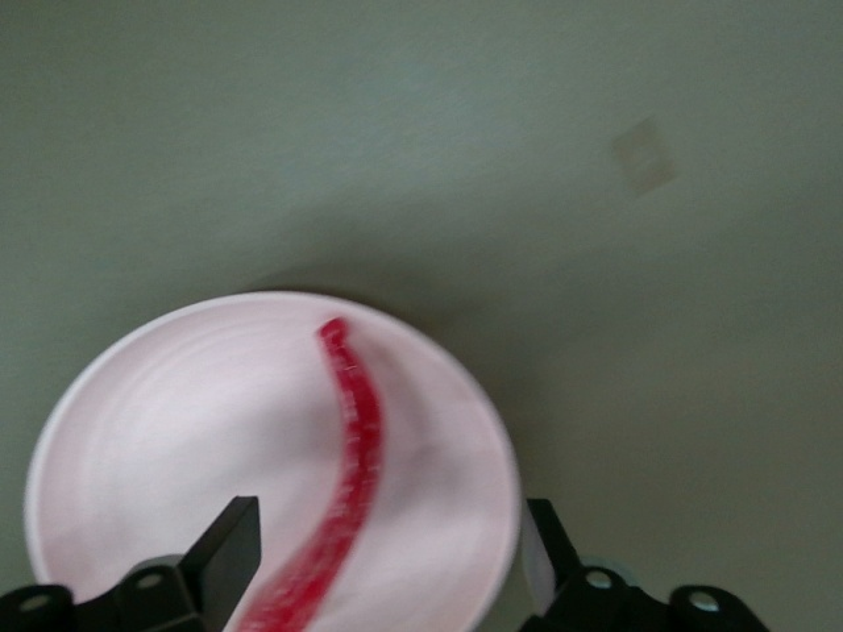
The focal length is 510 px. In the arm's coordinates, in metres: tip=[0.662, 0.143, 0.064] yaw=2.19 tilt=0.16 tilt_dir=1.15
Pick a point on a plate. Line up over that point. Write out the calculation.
Plate: at (157, 420)
Going straight down, the gripper lands at: (390, 427)
Error right in the image ≈ -0.100 m
Error up in the image ≈ 0.008 m
Image right, in the arm's axes = (cos(yaw), sin(yaw)) = (cos(2.19), sin(2.19)) = (-0.580, 0.814)
Image up, in the arm's axes = (-sin(yaw), cos(yaw)) = (-0.814, -0.580)
Move = error right * image right + error up * image up = -0.100 * (-0.580, 0.814) + 0.008 * (-0.814, -0.580) = (0.051, -0.086) m
New position = tip + move = (0.662, 0.143) + (0.051, -0.086) = (0.713, 0.057) m
Length of the move = sqrt(0.051^2 + (-0.086)^2) = 0.100 m
Lined up before the move (within 0.02 m)? 0.100 >= 0.02, so no
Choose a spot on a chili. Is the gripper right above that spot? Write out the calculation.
Chili: at (353, 448)
Going straight down, the gripper lands at: (390, 427)
Error right in the image ≈ -0.016 m
Error up in the image ≈ -0.009 m
Image right, in the arm's axes = (cos(yaw), sin(yaw)) = (cos(2.19), sin(2.19)) = (-0.580, 0.814)
Image up, in the arm's axes = (-sin(yaw), cos(yaw)) = (-0.814, -0.580)
Move = error right * image right + error up * image up = -0.016 * (-0.580, 0.814) + (-0.009) * (-0.814, -0.580) = (0.017, -0.008) m
New position = tip + move = (0.662, 0.143) + (0.017, -0.008) = (0.679, 0.135) m
Length of the move = sqrt(0.017^2 + (-0.008)^2) = 0.019 m
Lined up (within 0.02 m)? 0.019 < 0.02, so yes
